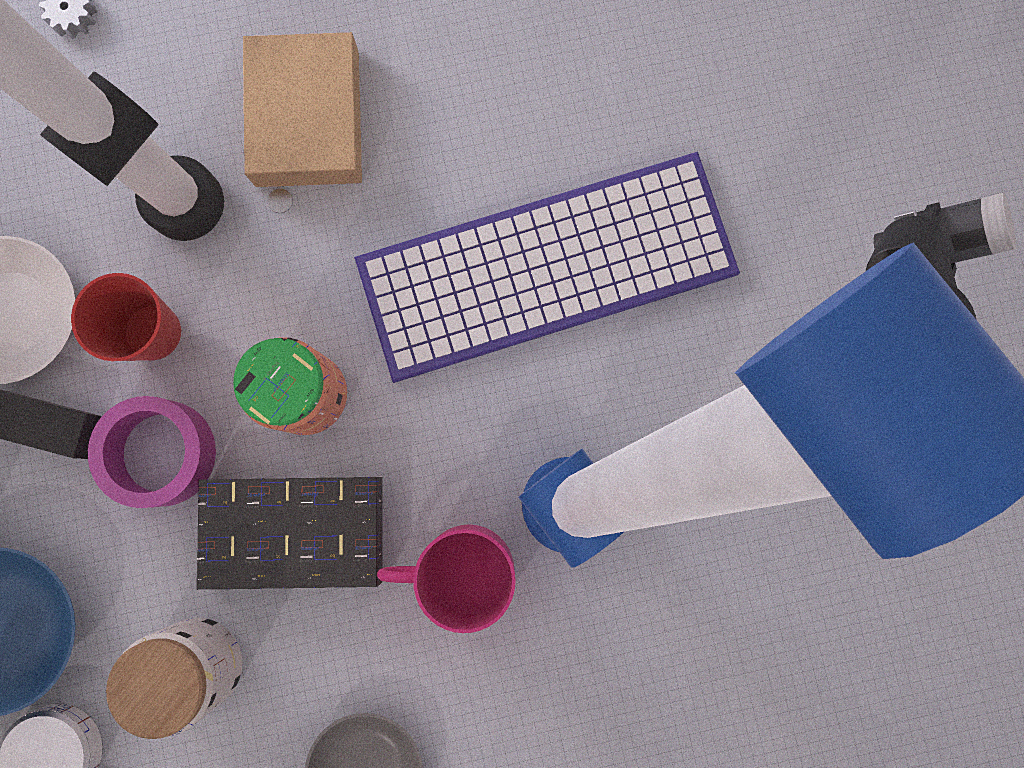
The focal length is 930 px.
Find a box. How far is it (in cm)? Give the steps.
Position in the image: (289, 533)
Edge pixels: (198, 534), (381, 531)
Apparent size = √((381 − 198)² + (534 − 531)²) = 183 px
True size ≈ 16.9 cm
Depth = focal length × true size ÷ apparent size = 930 × 16.9 ÷ 183 = 85.9 cm
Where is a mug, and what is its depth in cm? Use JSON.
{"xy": [461, 578], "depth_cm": 89.7}
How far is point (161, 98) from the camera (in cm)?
94.8
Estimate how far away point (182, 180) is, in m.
0.861
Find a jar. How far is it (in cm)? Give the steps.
Position in the image: (173, 678)
Edge pixels: (116, 719), (231, 633)
Apparent size = √((231 − 116)² + (719 − 633)²) = 144 px
True size ≈ 12.5 cm
Depth = focal length × true size ÷ apparent size = 930 × 12.5 ÷ 144 = 80.7 cm
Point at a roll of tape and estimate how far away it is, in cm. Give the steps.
Position in the image: (115, 440)
Edge pixels: (152, 397), (152, 506)
Apparent size = 506 − 397 = 109 px
True size ≈ 10.1 cm
Depth = focal length × true size ÷ apparent size = 930 × 10.1 ÷ 109 = 86.2 cm
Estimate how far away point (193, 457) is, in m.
0.863
